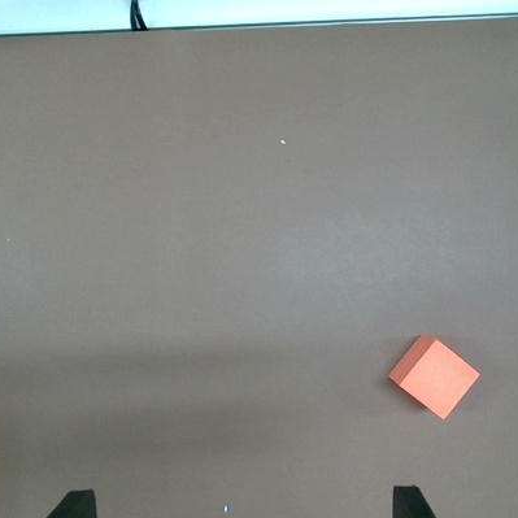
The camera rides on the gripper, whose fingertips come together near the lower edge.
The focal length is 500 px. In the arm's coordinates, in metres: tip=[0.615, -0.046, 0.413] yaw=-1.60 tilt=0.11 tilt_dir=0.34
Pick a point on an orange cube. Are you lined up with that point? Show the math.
Orange cube: at (434, 377)
Where the gripper would land: (280, 361)
Gap right in the picture ≈ 0.159 m
Gap up in the picture ≈ -0.010 m
Picture right, in the arm's axes = (cos(yaw), sin(yaw)) = (cos(-1.60), sin(-1.60)) = (-0.029, -1.000)
Picture up, in the arm's axes = (-sin(yaw), cos(yaw)) = (1.000, -0.029)
Move = gap right * picture right + gap up * picture up = 0.159 * (-0.029, -1.000) + (-0.010) * (1.000, -0.029) = (-0.015, -0.159) m
Goal = tip + move = (0.615, -0.046) + (-0.015, -0.159) = (0.600, -0.205) m
Distance to move = sqrt((-0.015)^2 + (-0.159)^2) = 0.160 m
Lined up (within 0.02 m)? 0.160 >= 0.02, so no
